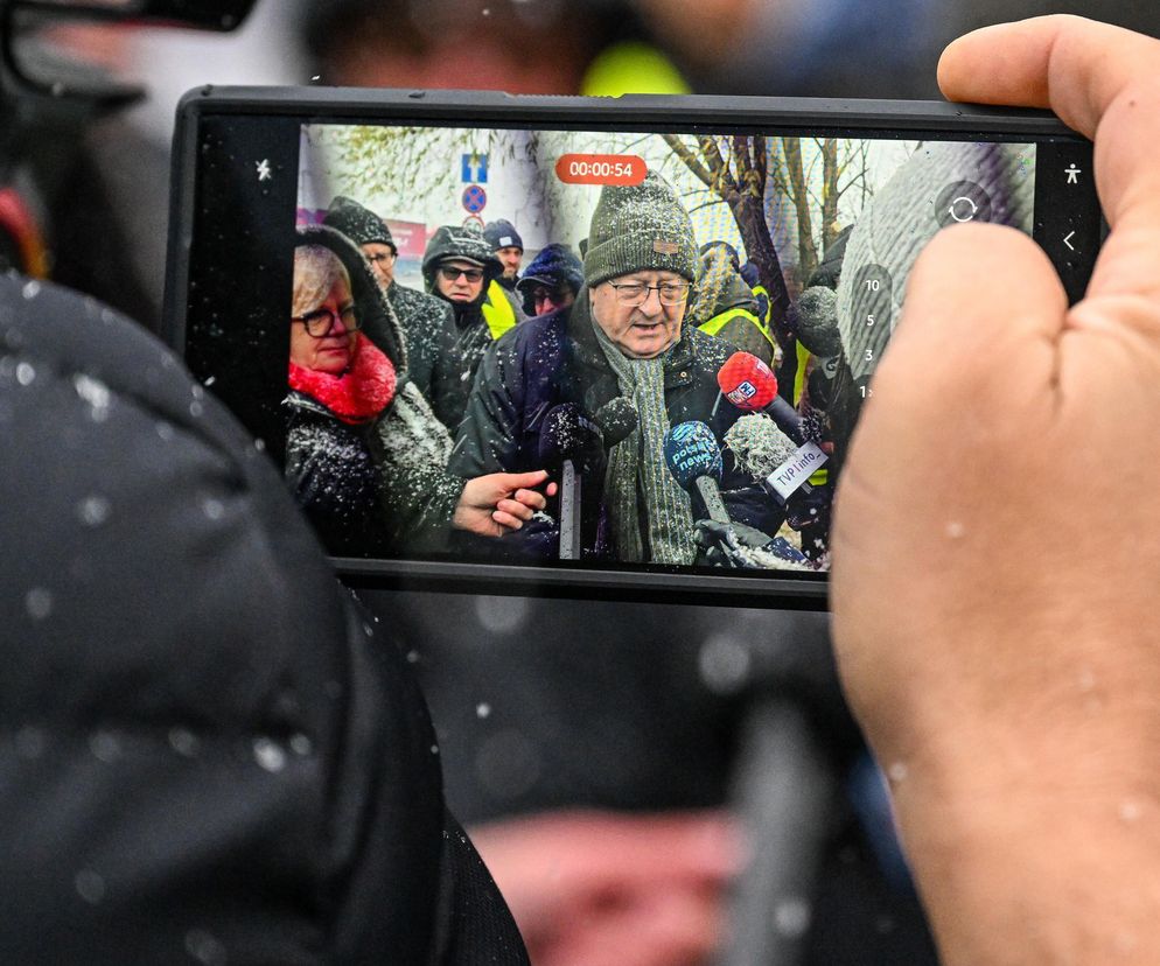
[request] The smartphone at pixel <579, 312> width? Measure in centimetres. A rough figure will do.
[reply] 9 centimetres.
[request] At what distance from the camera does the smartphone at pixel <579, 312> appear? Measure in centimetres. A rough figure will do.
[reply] 26 centimetres.
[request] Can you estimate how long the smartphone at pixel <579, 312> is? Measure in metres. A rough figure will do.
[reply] 0.17 metres.
